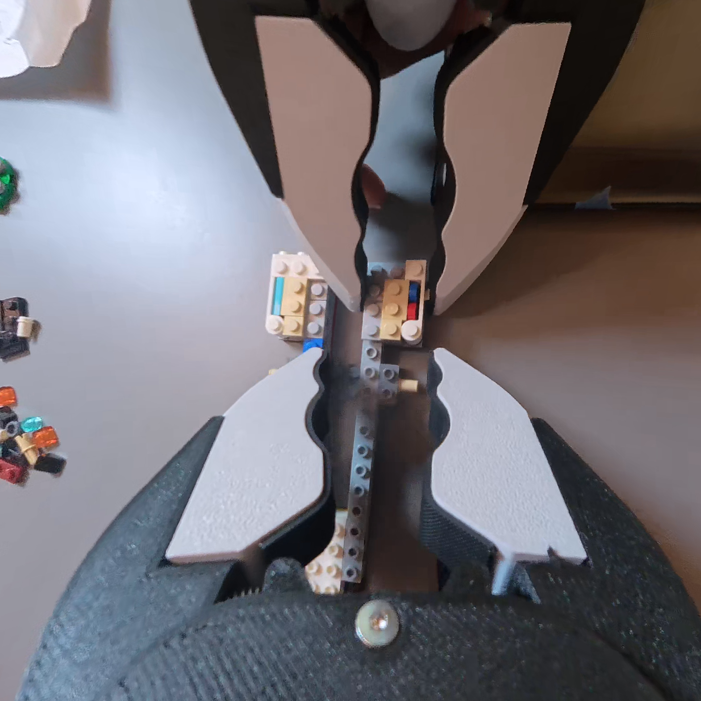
- which one is more distant the white plate near 329,565 or the surface at 105,355
- The surface at 105,355
- which one is more distant the surface at 248,233 or the light blue tile near 279,295
- The surface at 248,233
- which one is more distant the surface at 133,523 or the grey studded beam near 359,459
- The grey studded beam near 359,459
- which one is more distant the surface at 527,287 or the surface at 203,221
- The surface at 203,221
